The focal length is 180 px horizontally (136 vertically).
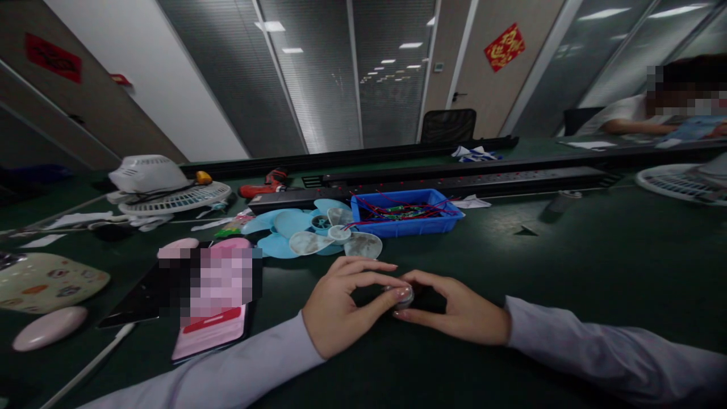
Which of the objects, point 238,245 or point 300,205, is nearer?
point 238,245

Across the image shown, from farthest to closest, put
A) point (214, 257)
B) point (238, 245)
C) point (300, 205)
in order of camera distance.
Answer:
point (300, 205), point (238, 245), point (214, 257)

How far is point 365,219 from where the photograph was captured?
0.38 m

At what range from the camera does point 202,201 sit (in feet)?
1.49

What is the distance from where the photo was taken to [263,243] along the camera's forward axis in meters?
0.32

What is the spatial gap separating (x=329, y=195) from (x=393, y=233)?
197 millimetres

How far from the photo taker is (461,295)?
7.68 inches

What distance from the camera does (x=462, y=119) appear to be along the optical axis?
1534mm

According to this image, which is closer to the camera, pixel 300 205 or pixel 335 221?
pixel 335 221

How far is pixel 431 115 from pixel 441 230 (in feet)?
5.59

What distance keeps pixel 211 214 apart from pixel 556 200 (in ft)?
2.77

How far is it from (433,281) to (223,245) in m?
0.37

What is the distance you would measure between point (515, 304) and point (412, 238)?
182 millimetres

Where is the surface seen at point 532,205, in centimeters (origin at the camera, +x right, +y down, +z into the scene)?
(41.1, -0.7, 43.7)

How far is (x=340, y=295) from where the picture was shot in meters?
0.17

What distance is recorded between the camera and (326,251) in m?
0.33

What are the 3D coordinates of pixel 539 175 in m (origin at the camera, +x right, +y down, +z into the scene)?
(0.461, -0.110, 0.472)

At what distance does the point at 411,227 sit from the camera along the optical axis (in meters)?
0.34

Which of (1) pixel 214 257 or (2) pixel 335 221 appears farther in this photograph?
(2) pixel 335 221

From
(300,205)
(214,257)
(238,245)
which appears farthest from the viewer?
(300,205)

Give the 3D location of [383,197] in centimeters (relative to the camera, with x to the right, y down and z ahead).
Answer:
(4.3, -2.9, 41.1)

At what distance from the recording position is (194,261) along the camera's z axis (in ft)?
0.87

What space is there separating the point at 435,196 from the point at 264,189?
445 mm
